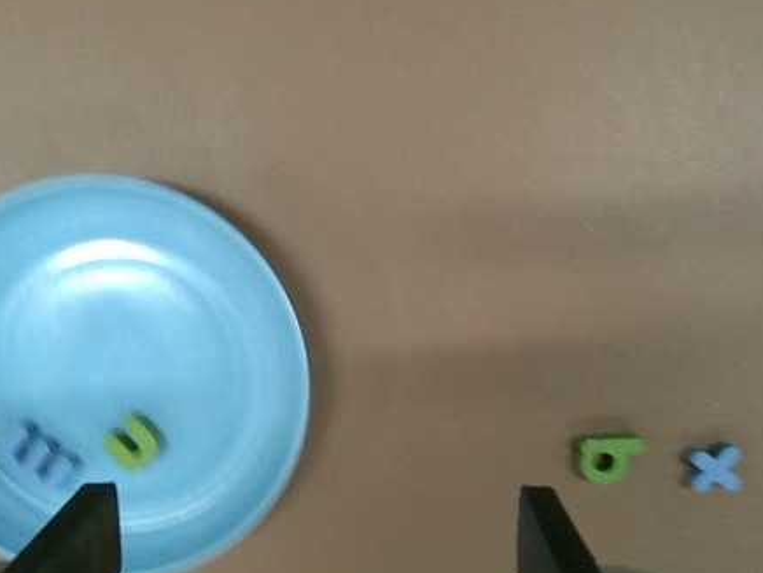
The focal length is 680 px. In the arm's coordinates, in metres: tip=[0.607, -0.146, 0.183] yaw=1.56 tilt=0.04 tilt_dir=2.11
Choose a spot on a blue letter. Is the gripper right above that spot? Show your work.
Blue letter: pixel (44, 451)
Where the gripper would land: (330, 362)
Gap right in the image ≈ -0.147 m
Gap up in the image ≈ -0.040 m
Image right, in the arm's axes = (cos(yaw), sin(yaw)) = (cos(1.56), sin(1.56)) = (0.011, 1.000)
Image up, in the arm's axes = (-sin(yaw), cos(yaw)) = (-1.000, 0.011)
Move = gap right × image right + gap up × image up = -0.147 × (0.011, 1.000) + (-0.040) × (-1.000, 0.011) = (0.038, -0.147) m
New position = tip + move = (0.607, -0.146) + (0.038, -0.147) = (0.645, -0.293) m
Length of the move = √(0.038² + (-0.147)²) = 0.152 m
Lined up (within 0.02 m)? 0.152 ≥ 0.02, so no
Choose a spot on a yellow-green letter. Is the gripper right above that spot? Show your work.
Yellow-green letter: pixel (135, 442)
Where the gripper would land: (330, 362)
Gap right in the image ≈ -0.101 m
Gap up in the image ≈ -0.037 m
Image right, in the arm's axes = (cos(yaw), sin(yaw)) = (cos(1.56), sin(1.56)) = (0.011, 1.000)
Image up, in the arm's axes = (-sin(yaw), cos(yaw)) = (-1.000, 0.011)
Move = gap right × image right + gap up × image up = -0.101 × (0.011, 1.000) + (-0.037) × (-1.000, 0.011) = (0.036, -0.101) m
New position = tip + move = (0.607, -0.146) + (0.036, -0.101) = (0.643, -0.247) m
Length of the move = √(0.036² + (-0.101)²) = 0.107 m
Lined up (within 0.02 m)? 0.107 ≥ 0.02, so no
